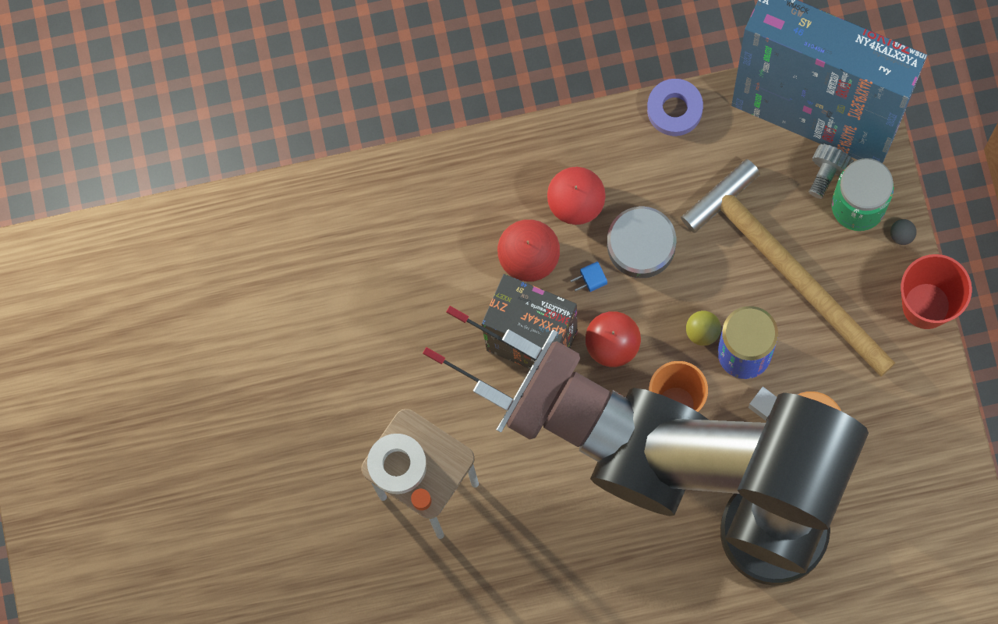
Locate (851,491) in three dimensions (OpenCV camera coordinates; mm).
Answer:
(427, 218, 3133)

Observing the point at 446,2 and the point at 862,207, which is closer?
the point at 862,207

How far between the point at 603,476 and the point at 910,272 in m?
0.56

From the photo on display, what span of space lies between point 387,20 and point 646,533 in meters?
1.23

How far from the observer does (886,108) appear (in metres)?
2.99

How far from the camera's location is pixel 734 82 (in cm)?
325.1

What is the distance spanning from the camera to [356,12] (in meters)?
4.06

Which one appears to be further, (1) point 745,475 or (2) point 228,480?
(2) point 228,480

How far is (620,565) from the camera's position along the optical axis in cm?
312.4

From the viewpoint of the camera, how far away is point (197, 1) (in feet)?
13.37

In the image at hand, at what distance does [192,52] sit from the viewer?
4.06 metres

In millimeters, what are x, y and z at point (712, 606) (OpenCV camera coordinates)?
(257, 354, 3109)

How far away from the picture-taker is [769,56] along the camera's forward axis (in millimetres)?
3005

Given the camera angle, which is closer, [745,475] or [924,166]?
[745,475]

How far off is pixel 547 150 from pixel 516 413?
552 millimetres

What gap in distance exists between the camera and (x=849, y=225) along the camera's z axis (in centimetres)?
318.3

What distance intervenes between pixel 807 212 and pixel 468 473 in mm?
548
